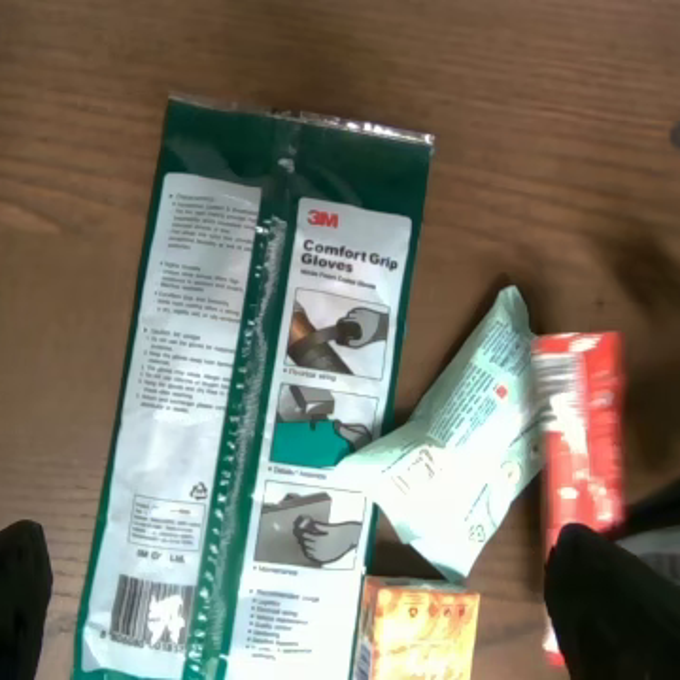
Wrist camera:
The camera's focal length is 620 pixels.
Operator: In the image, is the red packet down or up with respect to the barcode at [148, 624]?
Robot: up
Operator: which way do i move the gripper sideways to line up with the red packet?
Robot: right
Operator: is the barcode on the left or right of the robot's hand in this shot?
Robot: left
